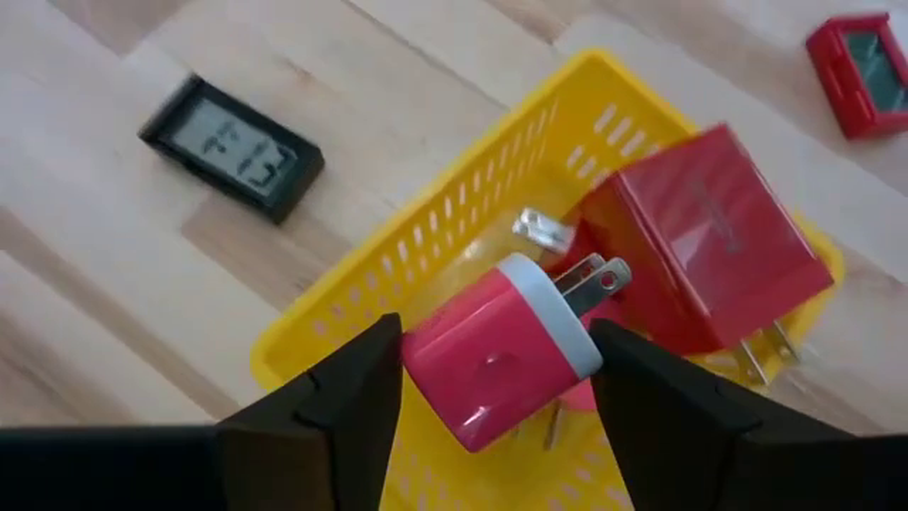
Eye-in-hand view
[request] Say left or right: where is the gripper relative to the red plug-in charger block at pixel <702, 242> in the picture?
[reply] left
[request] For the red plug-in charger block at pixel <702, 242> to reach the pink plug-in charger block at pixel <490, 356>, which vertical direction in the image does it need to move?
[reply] down
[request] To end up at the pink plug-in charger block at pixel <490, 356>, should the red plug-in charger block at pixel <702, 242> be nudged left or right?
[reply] left
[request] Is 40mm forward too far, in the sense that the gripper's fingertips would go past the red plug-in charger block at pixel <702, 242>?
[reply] yes
